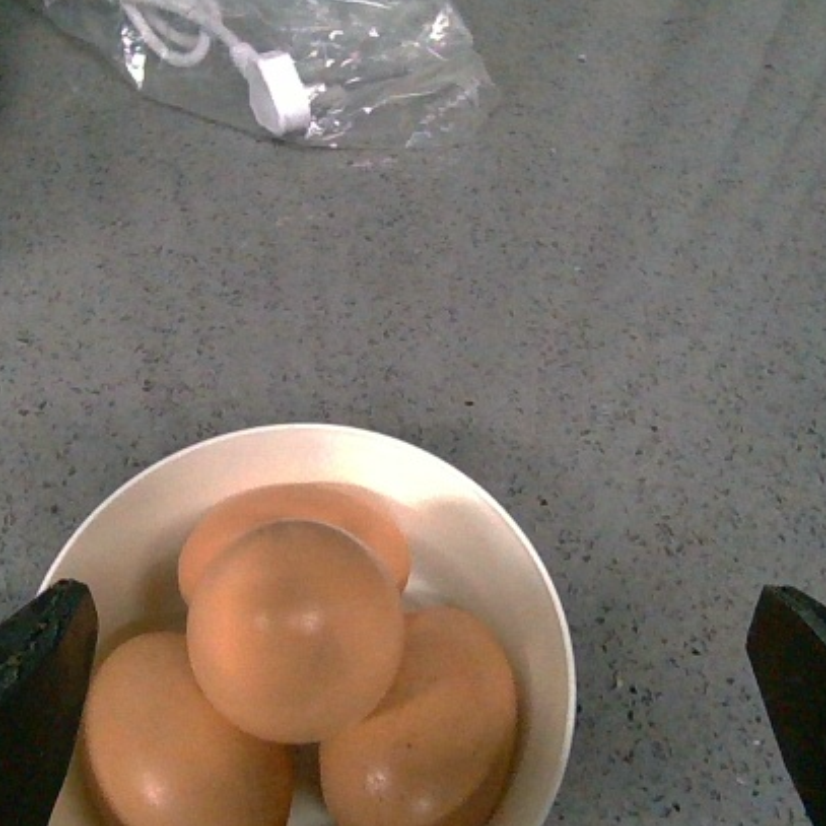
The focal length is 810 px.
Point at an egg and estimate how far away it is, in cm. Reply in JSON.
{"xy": [295, 630], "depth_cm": 14.1}
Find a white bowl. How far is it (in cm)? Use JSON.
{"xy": [475, 563], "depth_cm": 19.6}
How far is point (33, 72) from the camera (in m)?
0.39
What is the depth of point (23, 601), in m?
0.23
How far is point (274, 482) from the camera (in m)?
0.20
